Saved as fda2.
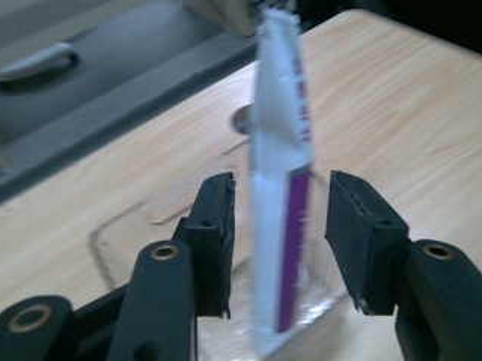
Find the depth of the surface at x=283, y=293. Around 14.2 centimeters.
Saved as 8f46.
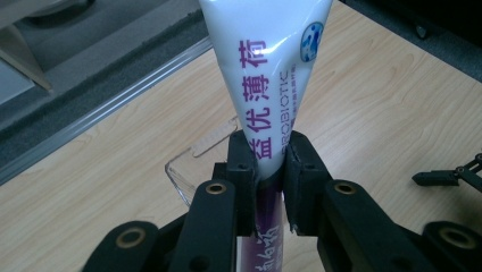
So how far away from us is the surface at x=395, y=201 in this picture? Around 30.1 centimeters.
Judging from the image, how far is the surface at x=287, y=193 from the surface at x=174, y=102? Around 34.0 centimeters.
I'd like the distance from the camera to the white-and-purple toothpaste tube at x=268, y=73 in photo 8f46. Around 7.4 centimeters.
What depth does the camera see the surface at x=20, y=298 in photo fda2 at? Around 27.0 centimeters.
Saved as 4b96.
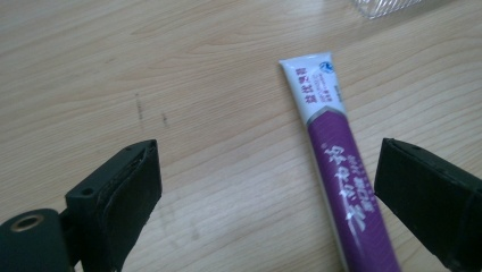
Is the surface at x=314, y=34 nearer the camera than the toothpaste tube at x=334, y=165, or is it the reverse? The toothpaste tube at x=334, y=165.
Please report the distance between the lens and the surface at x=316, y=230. Around 16.8 centimeters.
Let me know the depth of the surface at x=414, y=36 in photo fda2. Around 40.0 centimeters.
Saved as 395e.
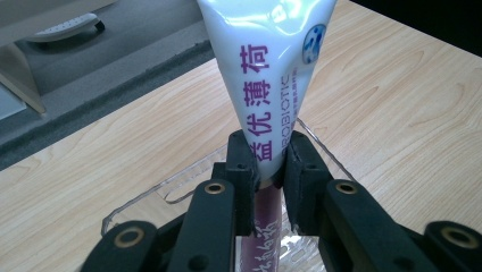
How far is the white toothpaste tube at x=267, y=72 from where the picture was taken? Around 7.4 centimeters.
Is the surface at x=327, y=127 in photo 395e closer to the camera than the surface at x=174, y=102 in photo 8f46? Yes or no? Yes.
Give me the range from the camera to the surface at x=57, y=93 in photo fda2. Around 154.8 centimeters.
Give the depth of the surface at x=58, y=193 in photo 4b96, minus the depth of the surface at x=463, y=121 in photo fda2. -10.5 centimeters.
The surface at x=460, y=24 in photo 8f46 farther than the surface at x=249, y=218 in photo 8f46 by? Around 94.8 centimeters.
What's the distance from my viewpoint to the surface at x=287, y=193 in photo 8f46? Around 9.2 centimeters.
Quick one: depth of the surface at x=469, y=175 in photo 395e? Around 22.3 centimeters.
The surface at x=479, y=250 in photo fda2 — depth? Around 23.5 centimeters.
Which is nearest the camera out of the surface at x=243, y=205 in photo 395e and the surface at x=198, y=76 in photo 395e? The surface at x=243, y=205 in photo 395e.
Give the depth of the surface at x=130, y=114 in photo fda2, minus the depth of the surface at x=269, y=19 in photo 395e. 130.5 centimeters.
